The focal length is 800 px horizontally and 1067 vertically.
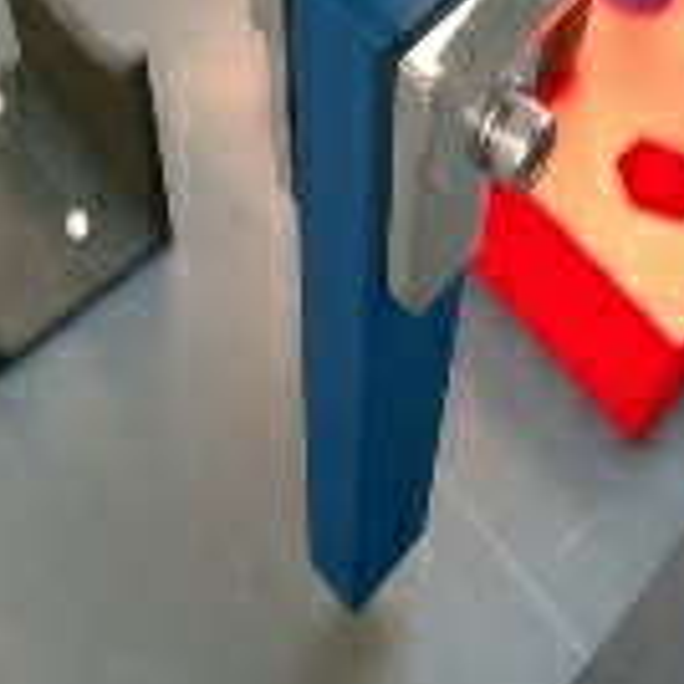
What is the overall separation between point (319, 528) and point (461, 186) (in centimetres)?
11.3

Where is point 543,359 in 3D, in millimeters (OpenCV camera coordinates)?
(82, 6, 325)

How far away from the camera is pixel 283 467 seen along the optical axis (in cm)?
29.8

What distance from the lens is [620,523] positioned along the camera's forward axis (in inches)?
11.48

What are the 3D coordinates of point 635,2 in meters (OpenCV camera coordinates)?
(0.127, -0.111, 0.346)

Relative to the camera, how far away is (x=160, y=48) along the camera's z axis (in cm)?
40.7

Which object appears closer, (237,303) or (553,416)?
(553,416)

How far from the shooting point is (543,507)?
29.3 cm

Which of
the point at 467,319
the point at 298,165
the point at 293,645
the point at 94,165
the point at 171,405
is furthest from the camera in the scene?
the point at 94,165

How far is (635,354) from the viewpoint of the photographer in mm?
286

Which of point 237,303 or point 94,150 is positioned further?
point 94,150

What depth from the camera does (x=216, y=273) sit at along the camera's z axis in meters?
0.340

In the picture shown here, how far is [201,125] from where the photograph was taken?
382 mm

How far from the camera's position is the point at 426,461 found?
0.708 feet

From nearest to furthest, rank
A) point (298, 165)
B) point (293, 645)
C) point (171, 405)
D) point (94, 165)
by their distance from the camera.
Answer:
point (298, 165) < point (293, 645) < point (171, 405) < point (94, 165)

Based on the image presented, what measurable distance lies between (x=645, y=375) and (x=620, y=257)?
33 mm

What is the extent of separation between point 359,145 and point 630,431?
0.209 meters

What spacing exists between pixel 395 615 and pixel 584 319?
10.9 cm

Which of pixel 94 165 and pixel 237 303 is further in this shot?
pixel 94 165

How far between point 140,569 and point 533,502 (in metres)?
0.143

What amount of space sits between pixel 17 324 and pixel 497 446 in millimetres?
193

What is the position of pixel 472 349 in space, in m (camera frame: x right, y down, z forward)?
(0.053, 0.002, 0.326)

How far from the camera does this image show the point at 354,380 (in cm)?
17.0
